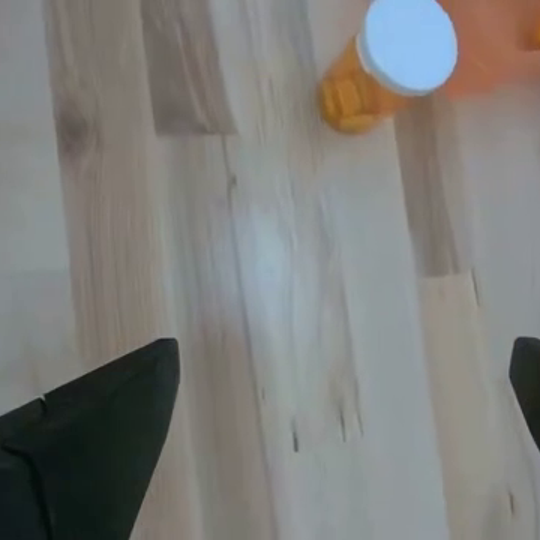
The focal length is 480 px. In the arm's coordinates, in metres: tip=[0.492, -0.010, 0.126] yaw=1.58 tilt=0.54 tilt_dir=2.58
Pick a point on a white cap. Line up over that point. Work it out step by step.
White cap: at (407, 38)
Spot straight below the gripper: (236, 332)
Gap right in the image ≈ 0.059 m
Gap up in the image ≈ 0.126 m
Image right, in the arm's axes = (cos(yaw), sin(yaw)) = (cos(1.58), sin(1.58)) = (-0.009, 1.000)
Image up, in the arm's axes = (-sin(yaw), cos(yaw)) = (-1.000, -0.009)
Move = gap right * image right + gap up * image up = 0.059 * (-0.009, 1.000) + 0.126 * (-1.000, -0.009) = (-0.127, 0.058) m
Target = tip + move = (0.492, -0.010) + (-0.127, 0.058) = (0.365, 0.048) m
Distance to move = sqrt((-0.127)^2 + 0.058^2) = 0.140 m
Lined up before the move (within 0.02 m)? 0.140 >= 0.02, so no
